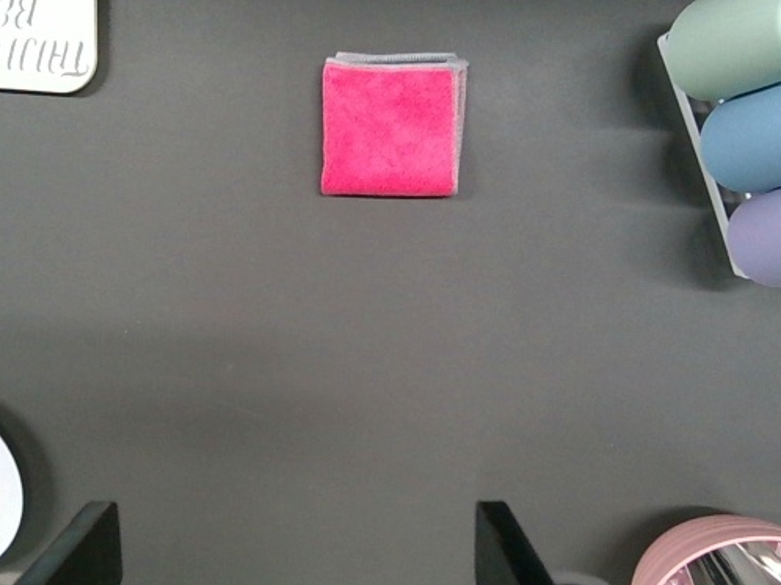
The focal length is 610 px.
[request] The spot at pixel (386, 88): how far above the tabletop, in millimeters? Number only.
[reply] 17
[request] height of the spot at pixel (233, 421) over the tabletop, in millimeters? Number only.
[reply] 0
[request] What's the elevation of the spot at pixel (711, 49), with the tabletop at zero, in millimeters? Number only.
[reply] 95
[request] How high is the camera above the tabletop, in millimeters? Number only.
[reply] 570
